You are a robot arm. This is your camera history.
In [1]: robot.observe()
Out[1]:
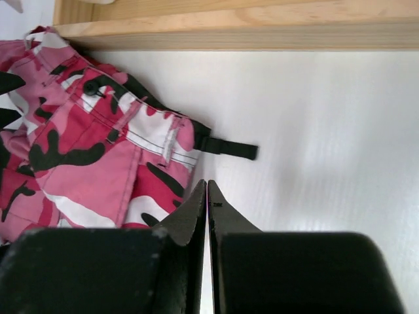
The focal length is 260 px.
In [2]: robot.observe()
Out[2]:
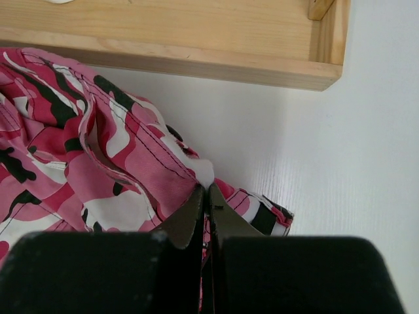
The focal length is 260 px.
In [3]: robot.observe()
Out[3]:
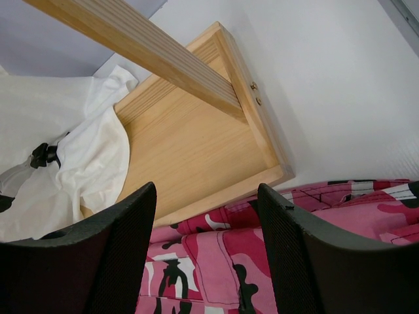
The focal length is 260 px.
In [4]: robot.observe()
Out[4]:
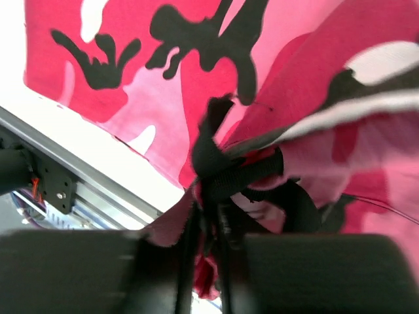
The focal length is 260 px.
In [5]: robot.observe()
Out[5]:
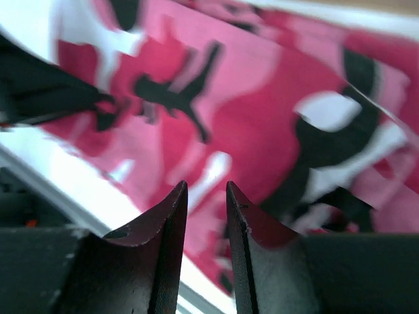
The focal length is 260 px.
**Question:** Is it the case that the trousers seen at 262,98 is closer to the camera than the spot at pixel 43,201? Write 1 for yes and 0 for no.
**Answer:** 1

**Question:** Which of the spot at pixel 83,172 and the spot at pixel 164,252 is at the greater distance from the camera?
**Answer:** the spot at pixel 83,172

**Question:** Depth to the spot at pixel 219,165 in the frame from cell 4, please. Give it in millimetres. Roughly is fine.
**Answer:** approx. 118 mm

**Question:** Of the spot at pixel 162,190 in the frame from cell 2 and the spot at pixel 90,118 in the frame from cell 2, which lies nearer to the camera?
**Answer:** the spot at pixel 162,190 in the frame from cell 2

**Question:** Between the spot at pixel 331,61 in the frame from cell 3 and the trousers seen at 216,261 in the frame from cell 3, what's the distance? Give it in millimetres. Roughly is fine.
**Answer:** approx. 289 mm

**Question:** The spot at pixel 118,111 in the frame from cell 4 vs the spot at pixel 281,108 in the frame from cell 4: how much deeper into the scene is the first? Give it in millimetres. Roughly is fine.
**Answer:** approx. 80 mm

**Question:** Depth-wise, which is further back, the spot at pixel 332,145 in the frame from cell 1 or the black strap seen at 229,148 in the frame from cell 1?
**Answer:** the black strap seen at 229,148 in the frame from cell 1

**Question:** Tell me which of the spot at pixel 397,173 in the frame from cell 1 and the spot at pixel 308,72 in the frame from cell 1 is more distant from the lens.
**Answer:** the spot at pixel 308,72 in the frame from cell 1

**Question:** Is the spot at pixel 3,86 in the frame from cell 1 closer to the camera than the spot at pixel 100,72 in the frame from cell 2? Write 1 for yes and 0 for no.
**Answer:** 1

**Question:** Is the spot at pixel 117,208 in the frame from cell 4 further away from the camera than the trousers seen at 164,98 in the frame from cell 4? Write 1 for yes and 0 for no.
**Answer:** 1

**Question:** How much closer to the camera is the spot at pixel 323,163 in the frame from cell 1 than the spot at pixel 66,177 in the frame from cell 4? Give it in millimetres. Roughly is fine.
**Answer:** 111 mm

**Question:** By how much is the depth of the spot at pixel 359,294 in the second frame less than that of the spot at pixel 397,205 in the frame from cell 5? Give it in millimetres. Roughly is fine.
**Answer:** 130 mm

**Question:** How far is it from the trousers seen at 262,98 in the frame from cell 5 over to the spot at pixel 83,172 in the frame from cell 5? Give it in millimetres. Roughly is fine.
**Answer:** approx. 274 mm

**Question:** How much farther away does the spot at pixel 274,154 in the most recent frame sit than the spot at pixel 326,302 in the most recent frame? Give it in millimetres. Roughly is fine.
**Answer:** approx. 167 mm

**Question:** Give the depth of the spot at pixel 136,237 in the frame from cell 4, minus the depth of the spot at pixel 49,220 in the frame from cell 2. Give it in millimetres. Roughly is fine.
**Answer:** -268 mm

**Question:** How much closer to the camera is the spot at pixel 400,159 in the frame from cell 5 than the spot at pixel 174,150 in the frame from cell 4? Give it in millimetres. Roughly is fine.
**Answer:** 81 mm

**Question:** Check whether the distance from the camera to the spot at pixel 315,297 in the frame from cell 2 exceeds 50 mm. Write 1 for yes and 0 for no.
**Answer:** 0

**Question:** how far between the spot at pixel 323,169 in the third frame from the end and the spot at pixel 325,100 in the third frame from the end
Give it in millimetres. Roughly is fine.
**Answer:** approx. 86 mm

